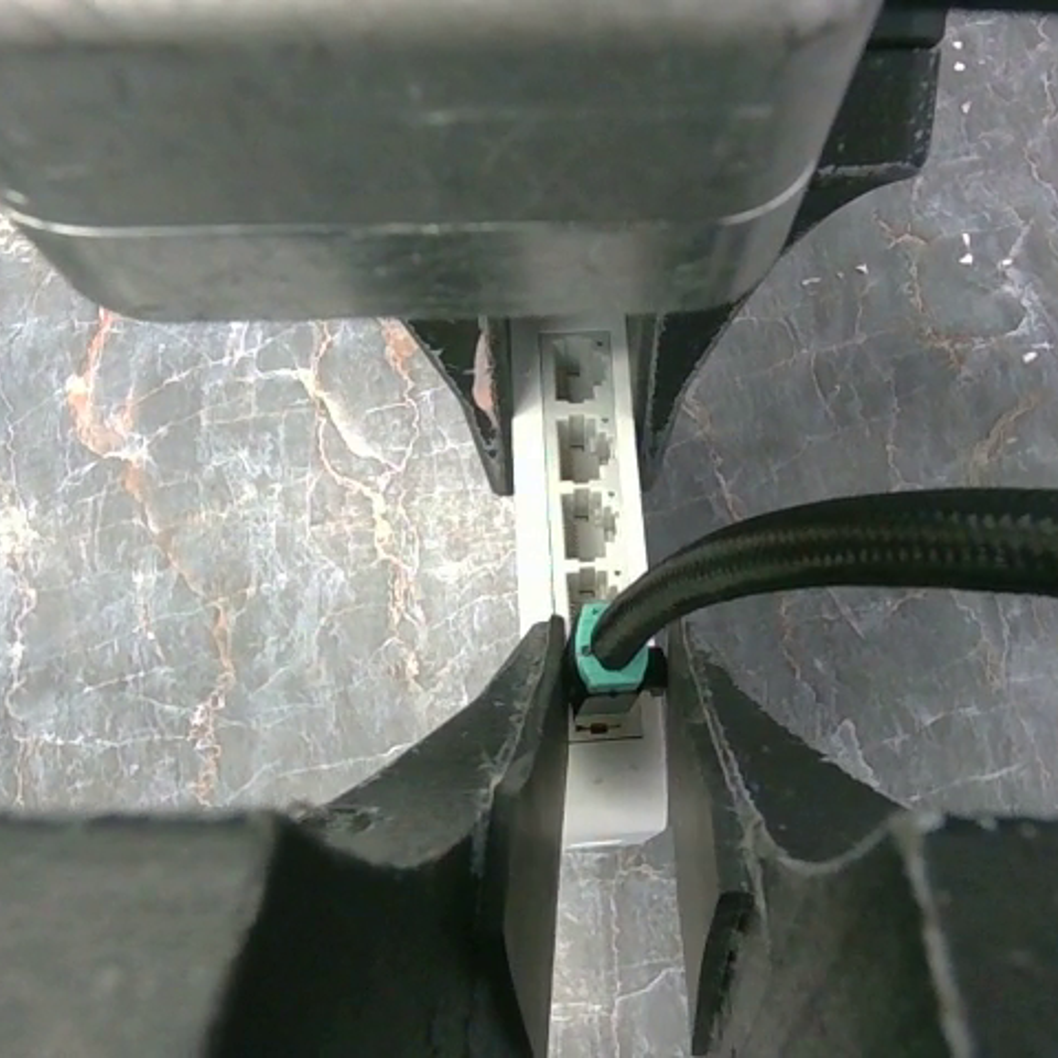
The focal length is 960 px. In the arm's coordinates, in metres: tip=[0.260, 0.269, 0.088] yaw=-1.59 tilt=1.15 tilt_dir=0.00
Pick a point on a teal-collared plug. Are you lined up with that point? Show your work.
Teal-collared plug: at (609, 682)
Spot straight below the gripper: (617, 639)
Error right in the picture: about 0.000 m
Error up in the picture: about -0.008 m
Picture right, in the arm's axes = (cos(yaw), sin(yaw)) = (cos(-1.59), sin(-1.59)) = (-0.019, -1.000)
Picture up, in the arm's axes = (-sin(yaw), cos(yaw)) = (1.000, -0.019)
Move = error right * picture right + error up * picture up = 0.000 * (-0.019, -1.000) + (-0.008) * (1.000, -0.019) = (-0.008, 0.000) m
New position = tip + move = (0.260, 0.269) + (-0.008, 0.000) = (0.252, 0.269) m
Length of the move = sqrt((-0.008)^2 + 0.000^2) = 0.008 m
Lined up (within 0.02 m)? 0.008 < 0.02, so yes
